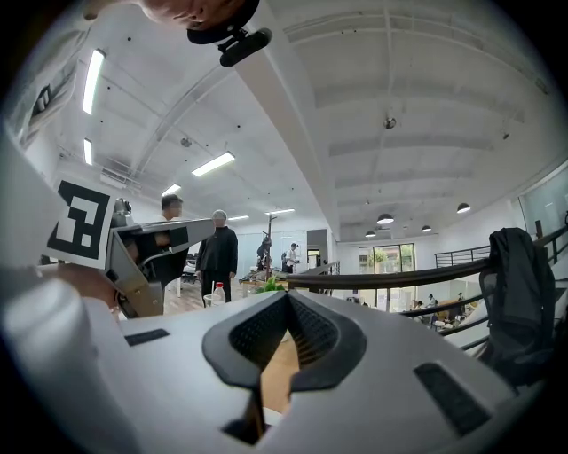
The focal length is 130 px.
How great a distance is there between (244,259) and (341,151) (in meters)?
5.908

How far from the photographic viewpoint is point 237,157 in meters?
3.172

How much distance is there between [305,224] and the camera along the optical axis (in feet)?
19.168

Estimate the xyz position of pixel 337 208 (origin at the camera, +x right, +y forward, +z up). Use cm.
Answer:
(212.5, 544.3, 71.0)

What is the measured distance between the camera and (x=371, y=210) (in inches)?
208.95

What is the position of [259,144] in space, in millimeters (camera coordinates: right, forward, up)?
(-644, 2817, 1879)

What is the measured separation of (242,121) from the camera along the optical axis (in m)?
2.182

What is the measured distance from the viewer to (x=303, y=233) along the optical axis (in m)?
5.751

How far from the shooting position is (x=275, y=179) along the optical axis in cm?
421.4

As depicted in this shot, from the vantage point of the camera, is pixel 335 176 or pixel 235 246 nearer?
pixel 235 246

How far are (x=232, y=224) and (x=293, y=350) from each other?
7376 millimetres

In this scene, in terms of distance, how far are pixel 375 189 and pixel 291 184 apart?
3.014 meters

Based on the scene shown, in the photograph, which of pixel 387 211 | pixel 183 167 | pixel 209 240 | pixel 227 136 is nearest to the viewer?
pixel 209 240

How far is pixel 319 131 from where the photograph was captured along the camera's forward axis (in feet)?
7.832

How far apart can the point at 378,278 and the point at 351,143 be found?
311.5 centimetres

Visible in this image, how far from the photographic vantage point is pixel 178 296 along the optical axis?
94.54 inches

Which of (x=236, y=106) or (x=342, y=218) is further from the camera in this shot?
(x=342, y=218)

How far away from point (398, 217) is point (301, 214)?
4887 mm

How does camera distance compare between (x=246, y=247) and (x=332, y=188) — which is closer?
(x=332, y=188)

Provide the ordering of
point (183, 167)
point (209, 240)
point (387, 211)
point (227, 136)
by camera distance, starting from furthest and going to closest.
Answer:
point (387, 211) > point (183, 167) > point (227, 136) > point (209, 240)

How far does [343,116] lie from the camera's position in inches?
79.02

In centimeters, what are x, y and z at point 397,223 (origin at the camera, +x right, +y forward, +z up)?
(524.1, 536.9, 12.5)

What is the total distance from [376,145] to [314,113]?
1.738 m
